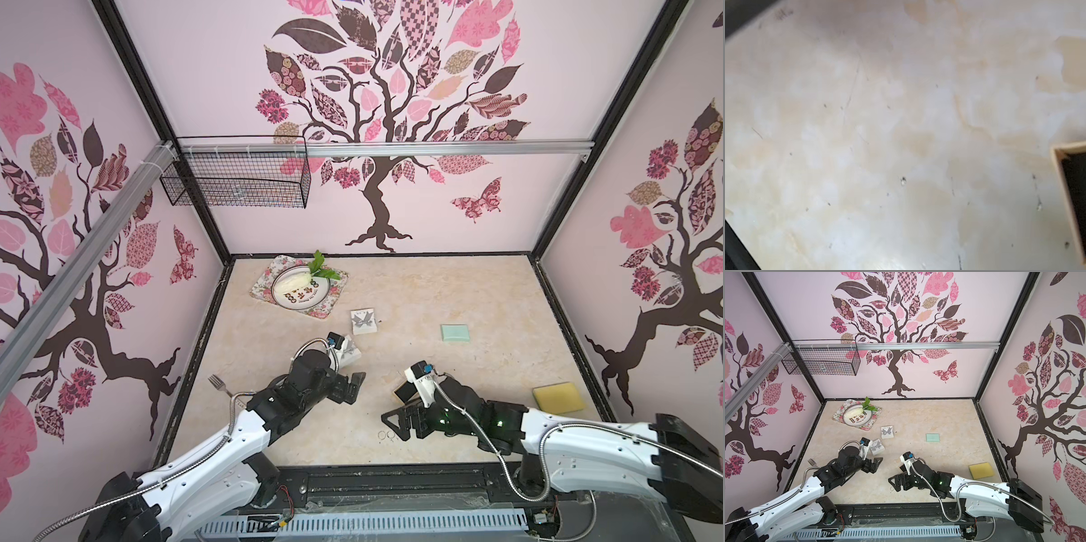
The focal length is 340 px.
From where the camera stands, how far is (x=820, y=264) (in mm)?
230

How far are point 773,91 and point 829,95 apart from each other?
72 millimetres

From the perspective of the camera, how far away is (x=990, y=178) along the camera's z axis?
0.197m

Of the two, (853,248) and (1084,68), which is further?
(853,248)

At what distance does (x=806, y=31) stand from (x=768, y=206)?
15.1cm

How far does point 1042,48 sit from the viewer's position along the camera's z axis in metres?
0.203

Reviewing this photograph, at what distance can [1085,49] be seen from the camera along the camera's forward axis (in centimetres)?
19.4

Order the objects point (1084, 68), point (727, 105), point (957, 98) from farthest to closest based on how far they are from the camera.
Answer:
point (727, 105) > point (957, 98) > point (1084, 68)

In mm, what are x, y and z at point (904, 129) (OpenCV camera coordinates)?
(-3, -3, 228)

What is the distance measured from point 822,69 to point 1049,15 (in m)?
0.165

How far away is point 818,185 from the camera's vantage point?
0.249 meters

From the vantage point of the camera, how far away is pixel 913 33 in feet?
0.805

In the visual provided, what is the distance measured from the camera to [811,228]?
0.792ft

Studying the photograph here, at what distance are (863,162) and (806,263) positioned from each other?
81 millimetres

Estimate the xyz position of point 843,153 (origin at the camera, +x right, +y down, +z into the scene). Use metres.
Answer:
(-0.047, 0.012, 0.246)

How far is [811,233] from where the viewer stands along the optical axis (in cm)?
24.0

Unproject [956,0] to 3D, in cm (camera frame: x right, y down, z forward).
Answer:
(3.1, -8.3, 23.6)

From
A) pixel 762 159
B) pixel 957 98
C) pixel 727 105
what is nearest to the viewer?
pixel 957 98

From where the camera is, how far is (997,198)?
0.632 feet

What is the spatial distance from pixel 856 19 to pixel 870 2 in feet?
0.052

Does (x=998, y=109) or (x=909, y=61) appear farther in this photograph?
(x=909, y=61)

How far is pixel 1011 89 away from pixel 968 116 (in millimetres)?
26
